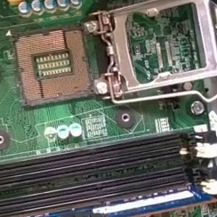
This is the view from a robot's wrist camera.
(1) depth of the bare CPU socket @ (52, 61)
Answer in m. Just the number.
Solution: 0.205
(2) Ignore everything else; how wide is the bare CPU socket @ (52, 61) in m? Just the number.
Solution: 0.039
